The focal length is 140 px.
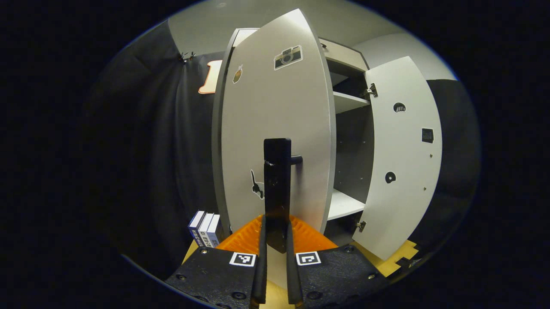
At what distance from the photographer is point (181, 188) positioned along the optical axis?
0.58 metres

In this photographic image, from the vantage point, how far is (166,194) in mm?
510

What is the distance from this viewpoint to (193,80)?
52.4 cm

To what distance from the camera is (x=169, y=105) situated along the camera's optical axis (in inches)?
19.78

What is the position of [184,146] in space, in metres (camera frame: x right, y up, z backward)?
(-0.433, 0.056, -0.562)

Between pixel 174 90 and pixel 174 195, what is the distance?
0.64 m

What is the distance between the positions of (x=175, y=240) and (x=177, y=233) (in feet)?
0.18

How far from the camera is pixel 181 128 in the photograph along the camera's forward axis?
1.787 ft

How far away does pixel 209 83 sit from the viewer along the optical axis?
1.816 feet

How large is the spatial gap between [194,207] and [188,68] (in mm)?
885

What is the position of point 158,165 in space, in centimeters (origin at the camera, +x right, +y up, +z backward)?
(-55.3, -5.0, -48.3)

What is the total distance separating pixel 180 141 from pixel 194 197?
1.092ft

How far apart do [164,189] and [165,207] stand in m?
0.11

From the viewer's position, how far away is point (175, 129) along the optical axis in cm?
53.5

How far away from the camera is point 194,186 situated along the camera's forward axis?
1.967ft

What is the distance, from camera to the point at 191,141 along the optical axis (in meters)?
0.57

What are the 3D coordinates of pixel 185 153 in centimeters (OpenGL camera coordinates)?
(-43.2, 1.4, -56.7)

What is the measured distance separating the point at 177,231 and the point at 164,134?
1.972ft
